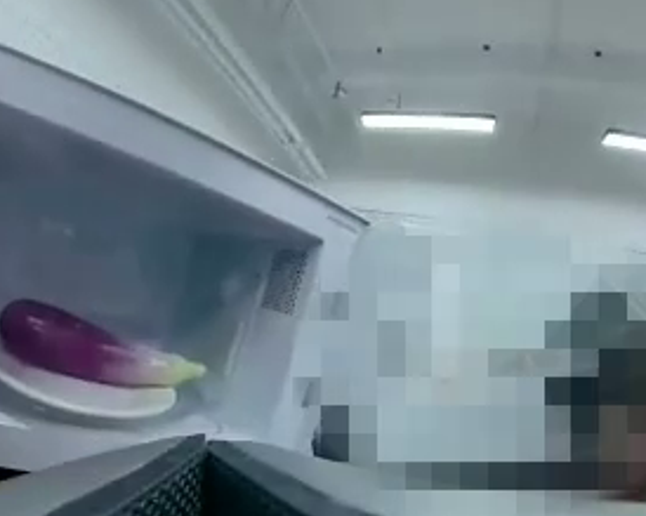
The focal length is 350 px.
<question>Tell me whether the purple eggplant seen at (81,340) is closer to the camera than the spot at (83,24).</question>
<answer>yes</answer>
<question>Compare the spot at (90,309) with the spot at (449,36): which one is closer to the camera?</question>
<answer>The spot at (90,309) is closest.</answer>
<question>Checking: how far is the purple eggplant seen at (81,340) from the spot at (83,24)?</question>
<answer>About 251.4 cm.</answer>
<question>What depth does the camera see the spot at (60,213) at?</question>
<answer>Roughly 34.0 cm.</answer>
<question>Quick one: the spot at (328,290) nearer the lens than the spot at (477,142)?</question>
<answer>yes</answer>
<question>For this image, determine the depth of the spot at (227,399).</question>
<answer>I'd estimate 31.0 cm.</answer>
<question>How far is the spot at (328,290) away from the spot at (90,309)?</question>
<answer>Around 30.9 cm.</answer>
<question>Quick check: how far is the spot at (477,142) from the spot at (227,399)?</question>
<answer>My estimate is 461.1 cm.</answer>
